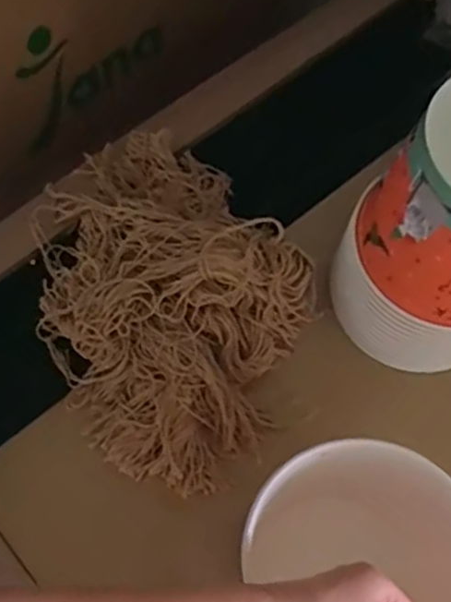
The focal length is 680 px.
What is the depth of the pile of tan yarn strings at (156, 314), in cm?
61.8
